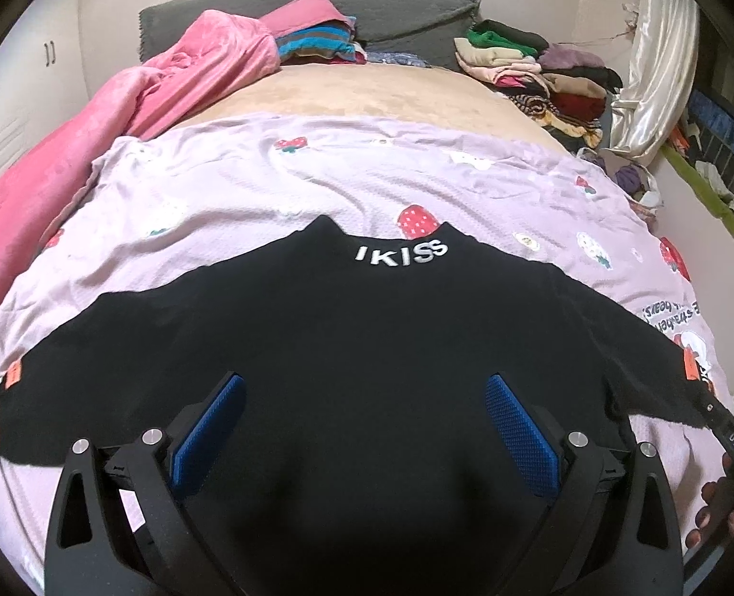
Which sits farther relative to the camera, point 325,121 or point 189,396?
point 325,121

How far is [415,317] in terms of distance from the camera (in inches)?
9.00

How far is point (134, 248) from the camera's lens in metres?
0.232

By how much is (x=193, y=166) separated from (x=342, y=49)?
125.6cm

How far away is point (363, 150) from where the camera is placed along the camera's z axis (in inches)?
16.51

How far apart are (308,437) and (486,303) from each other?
7.09 inches

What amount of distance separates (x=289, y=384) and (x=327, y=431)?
1.57 inches

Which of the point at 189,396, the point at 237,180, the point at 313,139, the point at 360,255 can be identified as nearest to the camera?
the point at 189,396

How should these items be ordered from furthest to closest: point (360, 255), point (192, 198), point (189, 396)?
1. point (192, 198)
2. point (360, 255)
3. point (189, 396)

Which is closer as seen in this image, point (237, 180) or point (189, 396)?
point (189, 396)

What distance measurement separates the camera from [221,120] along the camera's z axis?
459 millimetres

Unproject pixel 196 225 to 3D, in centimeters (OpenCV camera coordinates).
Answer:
(-17.7, -7.5, 26.3)

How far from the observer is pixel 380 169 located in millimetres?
380

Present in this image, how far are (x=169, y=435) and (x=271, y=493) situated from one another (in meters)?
0.111

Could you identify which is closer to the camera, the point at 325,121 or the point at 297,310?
the point at 297,310

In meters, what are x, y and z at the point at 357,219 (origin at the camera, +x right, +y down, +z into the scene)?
(-0.010, -0.083, 0.305)

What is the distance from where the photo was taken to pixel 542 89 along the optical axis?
1.054 meters

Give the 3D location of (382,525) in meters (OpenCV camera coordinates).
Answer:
(0.010, 0.138, 0.139)

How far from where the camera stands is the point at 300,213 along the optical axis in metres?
0.294

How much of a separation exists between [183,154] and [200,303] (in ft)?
1.247

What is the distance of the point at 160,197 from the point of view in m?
0.288

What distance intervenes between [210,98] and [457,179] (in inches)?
30.37

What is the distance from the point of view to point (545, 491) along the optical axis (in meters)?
0.056
